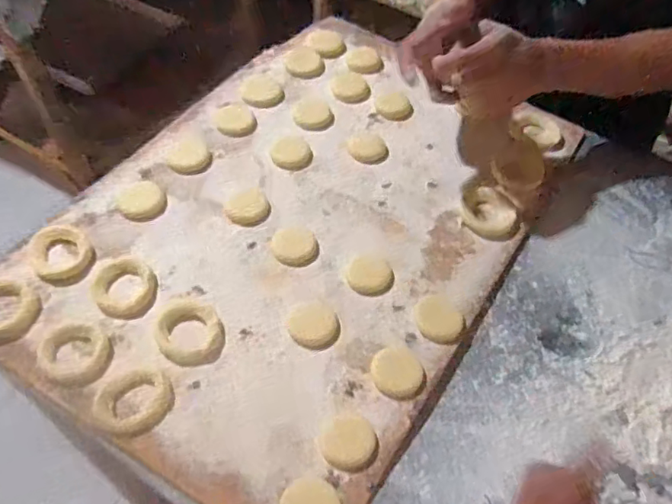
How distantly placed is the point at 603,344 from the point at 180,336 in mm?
411

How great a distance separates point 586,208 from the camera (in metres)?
0.648

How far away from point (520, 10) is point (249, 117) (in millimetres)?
399

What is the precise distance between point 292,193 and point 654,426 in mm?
432

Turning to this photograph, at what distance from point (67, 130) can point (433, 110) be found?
1.384 m

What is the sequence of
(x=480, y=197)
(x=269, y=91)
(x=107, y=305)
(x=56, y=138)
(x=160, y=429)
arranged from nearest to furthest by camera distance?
(x=160, y=429)
(x=107, y=305)
(x=480, y=197)
(x=269, y=91)
(x=56, y=138)

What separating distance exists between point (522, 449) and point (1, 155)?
81.51 inches

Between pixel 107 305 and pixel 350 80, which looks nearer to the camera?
pixel 107 305

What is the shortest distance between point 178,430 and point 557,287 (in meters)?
0.400

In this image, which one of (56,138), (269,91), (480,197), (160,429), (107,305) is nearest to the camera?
(160,429)

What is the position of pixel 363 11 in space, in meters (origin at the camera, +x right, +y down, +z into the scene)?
(0.099, -0.823, 1.995)

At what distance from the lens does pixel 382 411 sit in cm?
48.3

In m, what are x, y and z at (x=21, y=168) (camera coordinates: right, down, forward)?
(-1.101, -0.290, 2.093)

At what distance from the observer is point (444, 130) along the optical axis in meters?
0.712

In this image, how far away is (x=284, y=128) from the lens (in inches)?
27.55

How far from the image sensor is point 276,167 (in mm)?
662

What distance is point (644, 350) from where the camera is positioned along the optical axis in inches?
21.10

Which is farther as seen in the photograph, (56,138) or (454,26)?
(56,138)

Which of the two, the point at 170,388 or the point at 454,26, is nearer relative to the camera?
the point at 170,388

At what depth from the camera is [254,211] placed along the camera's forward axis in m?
0.621

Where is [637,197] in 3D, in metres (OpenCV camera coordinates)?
(0.364, -0.065, 0.662)

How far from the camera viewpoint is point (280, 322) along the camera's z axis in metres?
0.539

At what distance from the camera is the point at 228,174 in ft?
2.152
